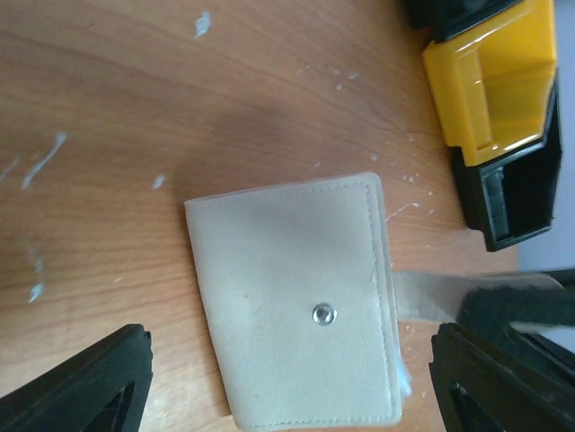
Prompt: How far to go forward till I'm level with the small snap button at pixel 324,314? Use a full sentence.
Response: Along the tool axis, the small snap button at pixel 324,314 sits beyond the tool tip by 38 mm.

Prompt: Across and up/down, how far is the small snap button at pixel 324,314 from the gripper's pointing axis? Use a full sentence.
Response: In gripper coordinates, pointing the fingers straight at the small snap button at pixel 324,314 calls for a shift of 14 mm to the right and 21 mm down.

